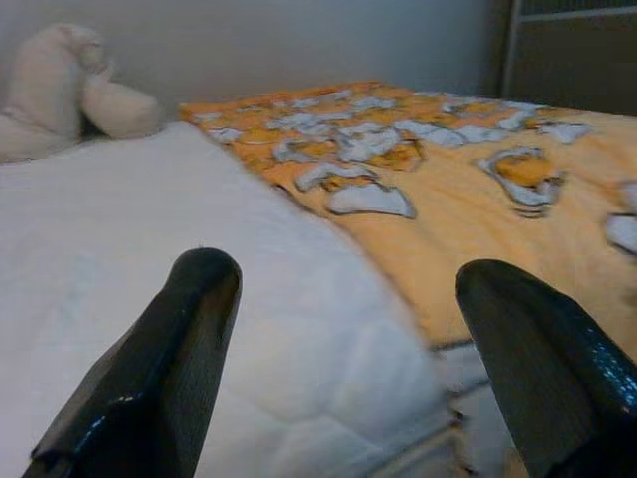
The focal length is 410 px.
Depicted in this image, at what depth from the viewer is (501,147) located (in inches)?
29.01

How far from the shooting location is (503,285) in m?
0.087

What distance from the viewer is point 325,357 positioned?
374 millimetres

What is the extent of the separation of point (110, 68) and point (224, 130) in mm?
387

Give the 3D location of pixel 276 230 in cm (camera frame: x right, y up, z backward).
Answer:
(-5.9, 1.2, -57.5)

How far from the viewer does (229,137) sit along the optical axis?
996 mm

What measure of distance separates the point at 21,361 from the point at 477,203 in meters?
0.546

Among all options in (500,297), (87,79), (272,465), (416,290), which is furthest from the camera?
(87,79)

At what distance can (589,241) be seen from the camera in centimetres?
47.0

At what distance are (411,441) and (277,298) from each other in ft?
0.622

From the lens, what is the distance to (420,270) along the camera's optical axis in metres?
0.448

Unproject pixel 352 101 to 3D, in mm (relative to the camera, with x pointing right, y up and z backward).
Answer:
(107, 428, -1270)

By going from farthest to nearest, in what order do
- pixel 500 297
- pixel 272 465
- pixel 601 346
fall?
pixel 272 465 > pixel 500 297 > pixel 601 346

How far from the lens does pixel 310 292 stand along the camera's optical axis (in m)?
0.444

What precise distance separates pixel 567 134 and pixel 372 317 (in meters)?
0.600

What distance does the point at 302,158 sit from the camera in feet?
2.589

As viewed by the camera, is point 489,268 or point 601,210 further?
point 601,210

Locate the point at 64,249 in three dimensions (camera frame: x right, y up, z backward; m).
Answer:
(-0.358, -0.015, -0.576)

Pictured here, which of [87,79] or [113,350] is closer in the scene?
[113,350]

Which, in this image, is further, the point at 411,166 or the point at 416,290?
the point at 411,166

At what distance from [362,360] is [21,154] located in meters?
1.054

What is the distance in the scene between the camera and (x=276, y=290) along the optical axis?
0.451 m

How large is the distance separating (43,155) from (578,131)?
1.224 m
